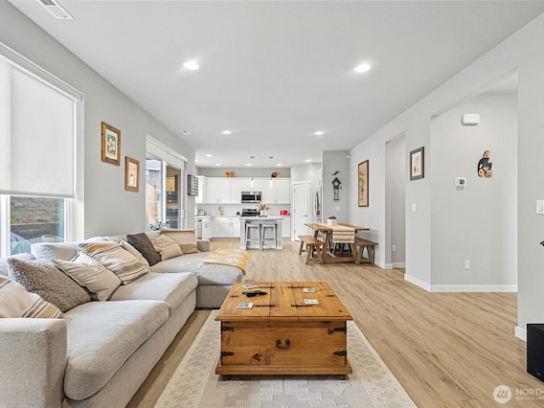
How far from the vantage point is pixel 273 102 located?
4.49m

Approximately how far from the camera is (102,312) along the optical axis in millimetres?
2035

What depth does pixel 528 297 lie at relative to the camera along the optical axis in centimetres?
263

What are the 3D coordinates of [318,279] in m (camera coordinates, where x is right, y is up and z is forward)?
(0.74, -1.20, 5.13)

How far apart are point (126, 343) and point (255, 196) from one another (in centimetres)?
994

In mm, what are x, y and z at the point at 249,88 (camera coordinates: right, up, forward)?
(-277, 1425, 3973)

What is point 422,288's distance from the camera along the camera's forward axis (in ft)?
14.5

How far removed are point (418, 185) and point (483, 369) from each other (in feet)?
9.36

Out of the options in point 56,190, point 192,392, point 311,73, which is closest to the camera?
point 192,392

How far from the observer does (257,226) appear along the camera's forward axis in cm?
910

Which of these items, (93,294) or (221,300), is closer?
(93,294)

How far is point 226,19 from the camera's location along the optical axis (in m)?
2.52

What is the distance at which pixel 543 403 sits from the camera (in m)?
1.85

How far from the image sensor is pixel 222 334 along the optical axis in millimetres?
2112

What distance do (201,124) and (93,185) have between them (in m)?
2.63

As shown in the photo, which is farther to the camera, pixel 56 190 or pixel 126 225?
pixel 126 225

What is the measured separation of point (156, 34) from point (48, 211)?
6.03 feet

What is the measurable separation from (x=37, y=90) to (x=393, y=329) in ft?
12.3

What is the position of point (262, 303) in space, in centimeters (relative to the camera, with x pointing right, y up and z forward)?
(-7, -74, 239)

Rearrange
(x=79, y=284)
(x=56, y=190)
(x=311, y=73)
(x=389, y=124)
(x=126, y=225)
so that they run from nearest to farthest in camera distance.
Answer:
(x=79, y=284) < (x=56, y=190) < (x=311, y=73) < (x=126, y=225) < (x=389, y=124)

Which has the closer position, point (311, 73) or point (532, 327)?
point (532, 327)

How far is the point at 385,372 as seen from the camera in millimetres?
2180

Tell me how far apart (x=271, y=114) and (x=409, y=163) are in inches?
89.0
